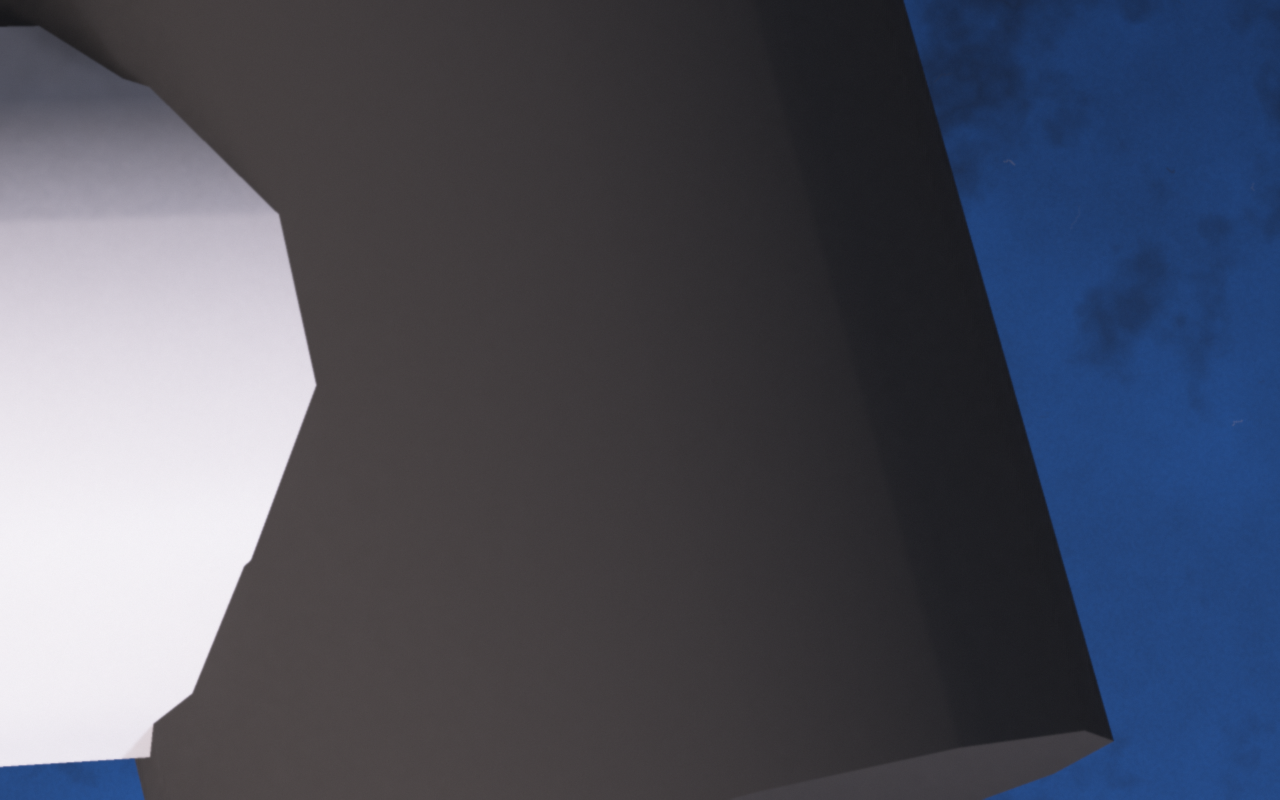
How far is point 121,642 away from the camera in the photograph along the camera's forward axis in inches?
18.31

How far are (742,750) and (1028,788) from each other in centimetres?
44.0

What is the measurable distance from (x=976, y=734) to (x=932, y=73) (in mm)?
459

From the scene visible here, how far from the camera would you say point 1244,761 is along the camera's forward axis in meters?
0.880

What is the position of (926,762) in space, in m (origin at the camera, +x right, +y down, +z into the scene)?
(0.030, 0.038, 0.464)

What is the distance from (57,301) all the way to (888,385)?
0.290 ft

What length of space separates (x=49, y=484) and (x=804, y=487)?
78mm

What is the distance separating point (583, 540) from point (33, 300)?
6.2 cm

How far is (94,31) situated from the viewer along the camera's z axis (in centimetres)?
47.6

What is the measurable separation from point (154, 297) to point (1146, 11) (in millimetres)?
483

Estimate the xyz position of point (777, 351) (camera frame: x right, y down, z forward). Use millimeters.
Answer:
(14, -5, 462)

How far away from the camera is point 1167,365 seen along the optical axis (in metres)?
0.896

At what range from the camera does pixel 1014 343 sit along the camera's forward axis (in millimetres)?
897

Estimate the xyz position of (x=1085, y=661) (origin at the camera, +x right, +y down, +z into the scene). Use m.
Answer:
(0.050, 0.030, 0.496)

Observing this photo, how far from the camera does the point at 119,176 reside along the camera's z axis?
18.19 inches

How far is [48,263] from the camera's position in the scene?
0.455m

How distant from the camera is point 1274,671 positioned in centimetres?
88.4

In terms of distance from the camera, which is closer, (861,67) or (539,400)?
(539,400)

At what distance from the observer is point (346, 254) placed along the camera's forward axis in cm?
45.9
